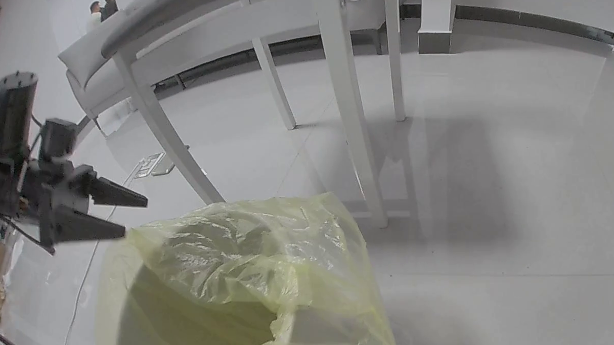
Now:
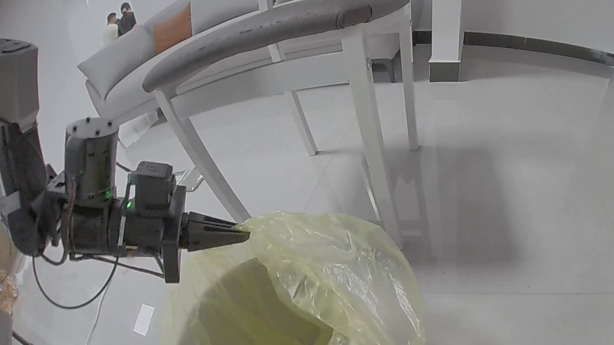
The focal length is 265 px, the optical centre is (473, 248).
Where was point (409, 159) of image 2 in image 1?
[395, 130]
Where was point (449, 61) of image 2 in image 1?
[439, 31]
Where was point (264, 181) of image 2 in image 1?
[241, 158]
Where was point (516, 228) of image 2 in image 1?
[512, 203]
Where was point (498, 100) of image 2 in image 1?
[491, 73]
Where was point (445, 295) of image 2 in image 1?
[435, 276]
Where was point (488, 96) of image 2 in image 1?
[481, 68]
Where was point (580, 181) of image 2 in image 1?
[580, 155]
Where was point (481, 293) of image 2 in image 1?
[475, 273]
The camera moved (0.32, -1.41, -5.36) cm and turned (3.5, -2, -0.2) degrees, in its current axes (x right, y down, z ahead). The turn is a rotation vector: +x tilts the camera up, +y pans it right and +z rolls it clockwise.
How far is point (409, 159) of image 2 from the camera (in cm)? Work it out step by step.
Same point in image 1: (395, 130)
Lens distortion: too large to triangulate
Estimated depth ≈ 74.2 cm
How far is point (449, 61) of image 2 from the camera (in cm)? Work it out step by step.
Same point in image 1: (439, 31)
Lens distortion: too large to triangulate
Estimated depth ≈ 103.1 cm
